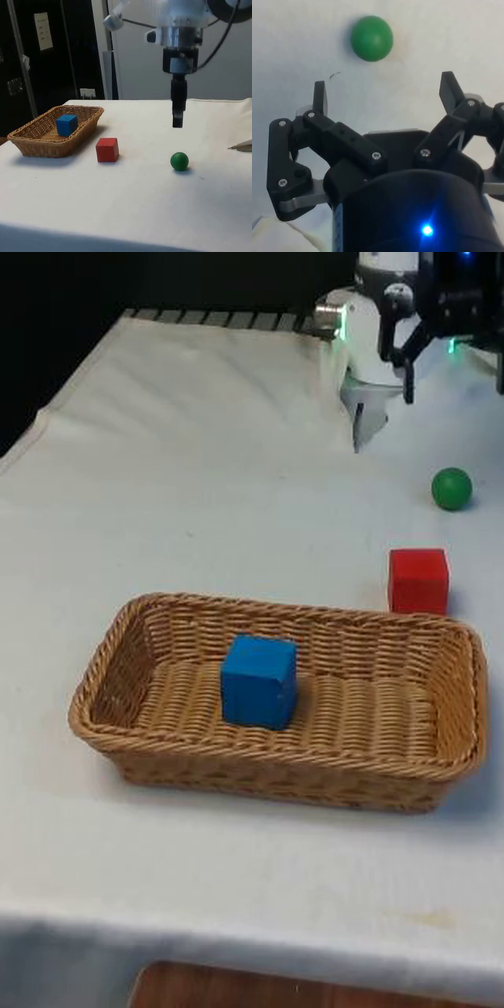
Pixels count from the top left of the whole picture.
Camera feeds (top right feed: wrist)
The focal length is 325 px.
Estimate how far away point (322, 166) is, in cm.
47.1
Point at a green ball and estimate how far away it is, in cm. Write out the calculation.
Location: (372, 38)
Endpoints: (371, 15), (371, 61)
Span in pixels = 61 - 15 = 46 px
Physical span ≈ 4.4 cm
Depth = focal length * physical span / span in pixels = 325 * 4.4 / 46 = 31.1 cm
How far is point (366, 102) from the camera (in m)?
0.404
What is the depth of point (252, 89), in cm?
40.1
